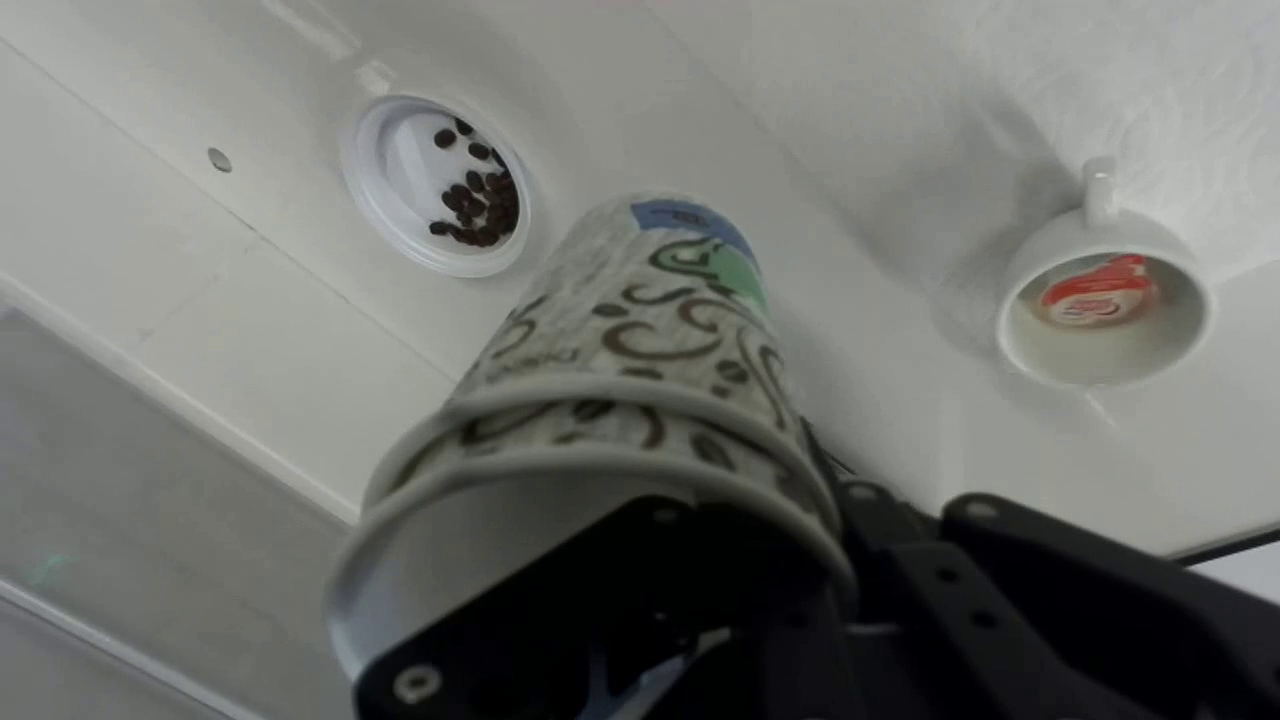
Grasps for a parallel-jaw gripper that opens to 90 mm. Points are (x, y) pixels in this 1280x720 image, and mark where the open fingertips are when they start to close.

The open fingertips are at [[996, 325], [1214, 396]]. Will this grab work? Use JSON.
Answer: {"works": false, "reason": "finger_hits_object"}

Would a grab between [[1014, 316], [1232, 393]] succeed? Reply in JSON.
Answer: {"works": false, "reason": "finger_hits_object"}

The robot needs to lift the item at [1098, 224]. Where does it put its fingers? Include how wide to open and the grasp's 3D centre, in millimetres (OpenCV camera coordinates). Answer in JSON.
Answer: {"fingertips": [[963, 284], [1239, 232]], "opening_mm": 84, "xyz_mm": [158, -37, 261]}

